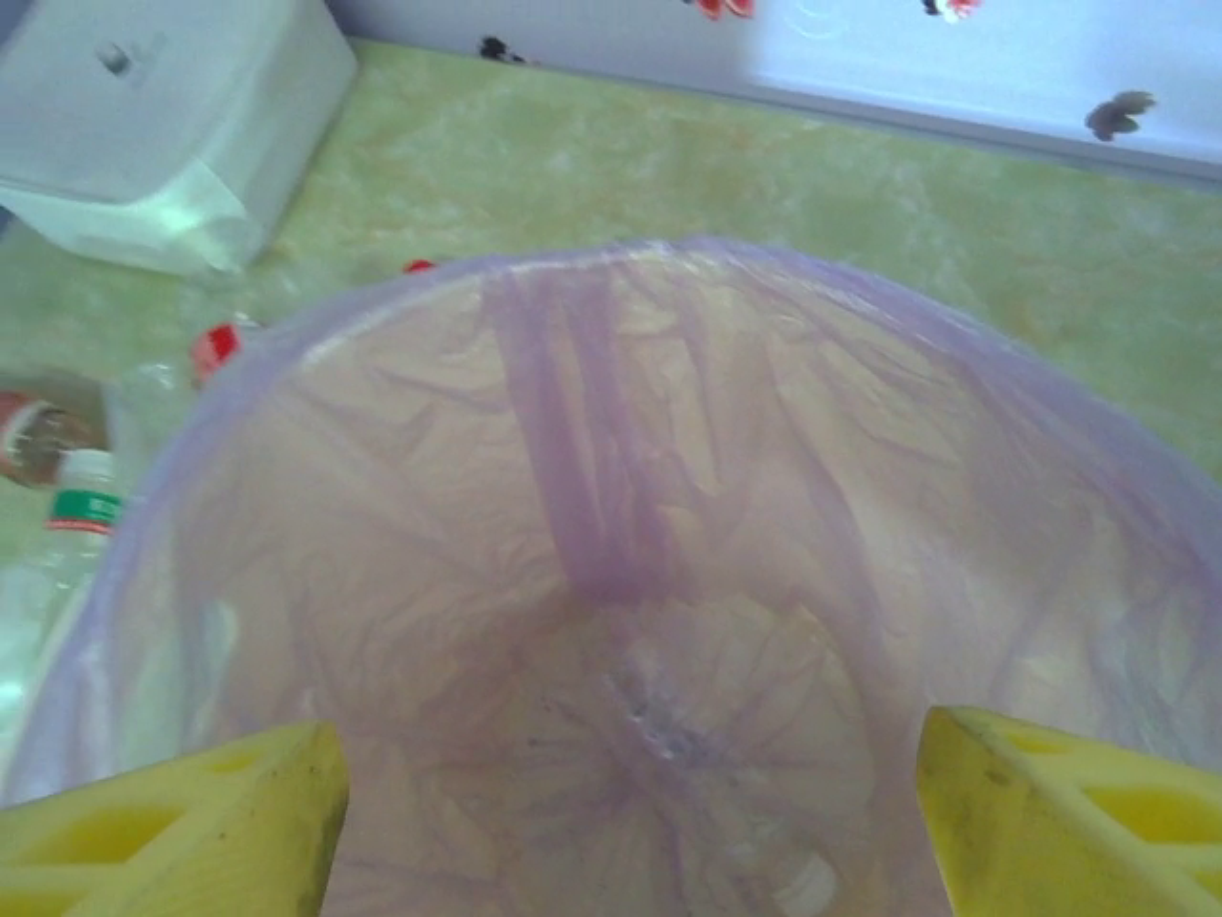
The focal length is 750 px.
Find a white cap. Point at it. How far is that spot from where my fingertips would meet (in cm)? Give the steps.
Where the fingertips would meet: at (630, 751), depth ≈ 9.3 cm
White cap: at (83, 463), depth ≈ 49.2 cm
Forward = object depth − fingertip depth = 49.2 − 9.3 = 39.9 cm
Right of the fingertips ≈ -35.9 cm
Down from the fingertips ≈ -3.4 cm
Distance = √(forward² + right² + down²) = √(39.9² + (-35.9)² + (-3.4)²) = 53.8 cm
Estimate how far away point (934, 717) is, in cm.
8.8
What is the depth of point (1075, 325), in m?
0.470
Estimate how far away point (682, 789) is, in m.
0.407
